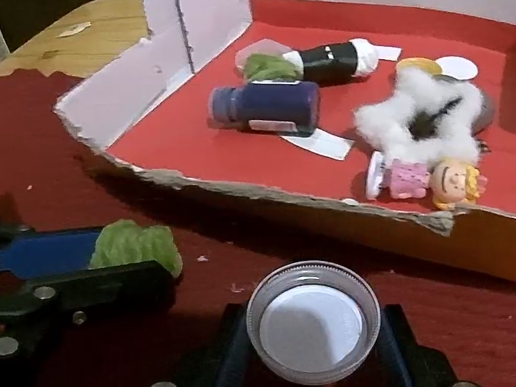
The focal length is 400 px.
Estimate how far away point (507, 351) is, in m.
0.132
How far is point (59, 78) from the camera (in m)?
0.326
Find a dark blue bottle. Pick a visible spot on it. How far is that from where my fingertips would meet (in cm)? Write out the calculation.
Where the fingertips would meet: pixel (315, 329), depth ≈ 12.9 cm
Dark blue bottle: pixel (272, 105), depth ≈ 19.7 cm
Ahead = object depth - fingertip depth = 19.7 - 12.9 = 6.8 cm
Right of the fingertips ≈ -2.2 cm
Down from the fingertips ≈ -9.6 cm
Total distance = √(ahead² + right² + down²) = √(6.8² + (-2.2)² + (-9.6)²) = 12.0 cm
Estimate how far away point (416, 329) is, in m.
0.142
